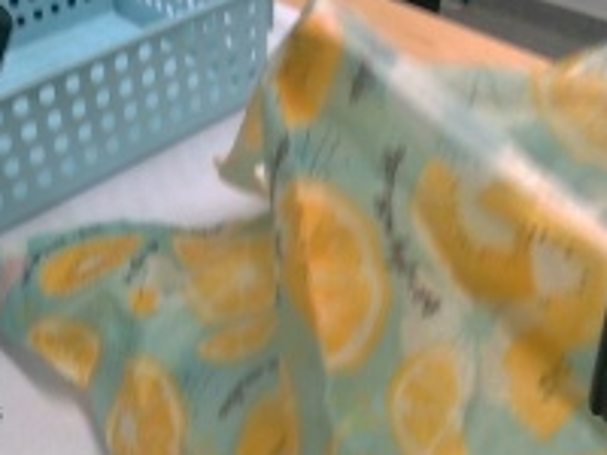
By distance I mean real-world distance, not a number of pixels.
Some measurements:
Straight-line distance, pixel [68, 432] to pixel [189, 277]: 3 inches.
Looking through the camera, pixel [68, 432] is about 10 inches away.
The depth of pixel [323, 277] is 7 inches.
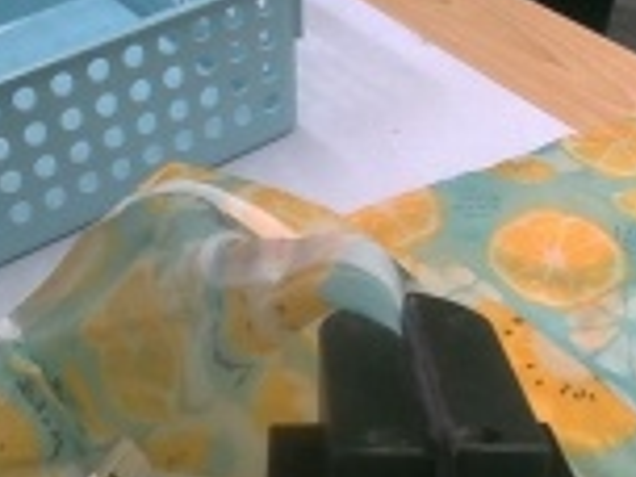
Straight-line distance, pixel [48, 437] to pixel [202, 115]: 7 inches.
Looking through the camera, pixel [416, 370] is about 4 inches away.
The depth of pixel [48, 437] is 11 inches.
